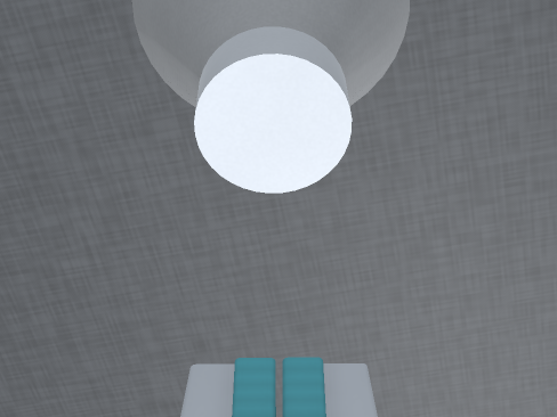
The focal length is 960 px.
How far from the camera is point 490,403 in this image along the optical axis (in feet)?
1.664

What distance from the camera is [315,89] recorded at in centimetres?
17.9

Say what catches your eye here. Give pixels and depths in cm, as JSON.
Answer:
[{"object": "bottle", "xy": [272, 35], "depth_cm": 18.2}]

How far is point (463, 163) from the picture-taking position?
427 millimetres

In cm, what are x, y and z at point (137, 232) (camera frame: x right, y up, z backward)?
(-6.5, -1.1, -44.5)

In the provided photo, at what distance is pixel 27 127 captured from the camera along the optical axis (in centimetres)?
41.5

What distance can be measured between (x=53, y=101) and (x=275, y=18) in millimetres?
235

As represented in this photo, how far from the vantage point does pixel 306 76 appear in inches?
6.98

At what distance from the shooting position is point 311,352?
0.486 metres

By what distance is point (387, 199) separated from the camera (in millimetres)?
437

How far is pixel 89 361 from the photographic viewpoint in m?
0.488

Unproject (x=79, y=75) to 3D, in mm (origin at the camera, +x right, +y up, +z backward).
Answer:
(-83, 55, -402)

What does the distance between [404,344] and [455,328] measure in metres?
0.027
